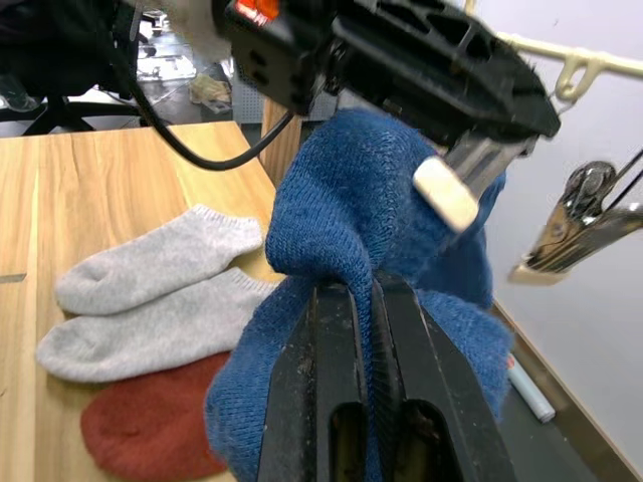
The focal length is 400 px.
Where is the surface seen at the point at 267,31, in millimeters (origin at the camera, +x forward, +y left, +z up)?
(110, 15, 59)

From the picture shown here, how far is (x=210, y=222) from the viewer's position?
39.2 centimetres

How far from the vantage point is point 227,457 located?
97 millimetres

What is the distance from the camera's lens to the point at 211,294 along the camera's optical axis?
32.8 cm

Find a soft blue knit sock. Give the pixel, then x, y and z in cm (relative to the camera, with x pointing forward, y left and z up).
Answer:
(346, 230), at (9.8, -0.6, 0.2)

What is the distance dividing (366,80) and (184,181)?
373mm

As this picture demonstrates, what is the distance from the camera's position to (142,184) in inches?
17.06

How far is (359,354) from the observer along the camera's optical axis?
2.64 inches

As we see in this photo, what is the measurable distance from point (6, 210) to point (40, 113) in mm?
1197

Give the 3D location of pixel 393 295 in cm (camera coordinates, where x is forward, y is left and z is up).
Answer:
(8.4, -1.5, -1.2)

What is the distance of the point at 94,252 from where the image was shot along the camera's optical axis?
0.352 meters

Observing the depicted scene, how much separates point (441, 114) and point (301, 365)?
0.081 meters

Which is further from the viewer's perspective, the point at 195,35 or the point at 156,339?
the point at 156,339

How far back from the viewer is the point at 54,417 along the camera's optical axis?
249mm

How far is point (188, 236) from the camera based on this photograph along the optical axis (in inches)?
14.71

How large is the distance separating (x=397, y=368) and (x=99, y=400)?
257mm

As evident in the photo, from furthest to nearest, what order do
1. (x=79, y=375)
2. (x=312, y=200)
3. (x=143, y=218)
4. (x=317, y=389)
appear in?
(x=143, y=218)
(x=79, y=375)
(x=312, y=200)
(x=317, y=389)

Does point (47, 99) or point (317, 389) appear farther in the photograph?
point (47, 99)
